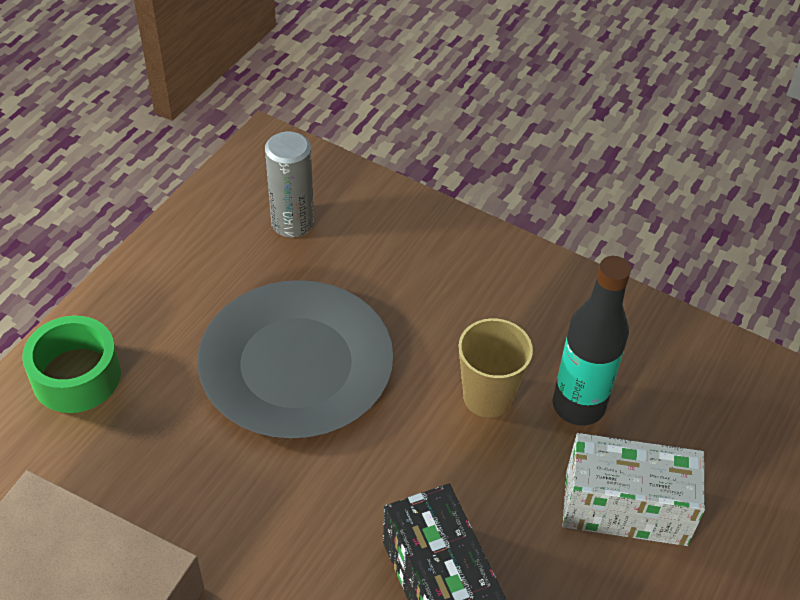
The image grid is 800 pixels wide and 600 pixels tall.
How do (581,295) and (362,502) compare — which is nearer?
(362,502)

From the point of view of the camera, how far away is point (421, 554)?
1083 millimetres

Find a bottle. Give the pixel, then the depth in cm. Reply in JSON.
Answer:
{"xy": [594, 347], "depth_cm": 116.3}

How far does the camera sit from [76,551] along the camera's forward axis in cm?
108.2

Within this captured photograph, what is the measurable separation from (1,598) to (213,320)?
39.8 centimetres

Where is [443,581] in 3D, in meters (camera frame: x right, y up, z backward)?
(0.040, -0.259, -1.066)

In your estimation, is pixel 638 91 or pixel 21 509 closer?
pixel 21 509

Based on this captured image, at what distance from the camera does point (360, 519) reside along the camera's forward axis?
3.906 feet

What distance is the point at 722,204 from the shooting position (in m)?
2.78

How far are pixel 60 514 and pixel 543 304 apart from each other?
0.60 meters

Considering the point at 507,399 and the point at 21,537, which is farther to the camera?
the point at 507,399

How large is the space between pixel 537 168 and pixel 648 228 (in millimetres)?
313

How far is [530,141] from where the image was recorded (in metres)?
2.90

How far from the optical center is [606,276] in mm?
1102

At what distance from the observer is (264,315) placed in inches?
52.89

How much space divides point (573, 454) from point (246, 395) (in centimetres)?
36.1

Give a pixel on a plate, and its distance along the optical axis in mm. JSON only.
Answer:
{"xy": [295, 359], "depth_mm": 1310}

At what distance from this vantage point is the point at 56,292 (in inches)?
100.57

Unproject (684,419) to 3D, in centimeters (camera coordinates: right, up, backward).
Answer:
(31.3, -13.2, -127.9)
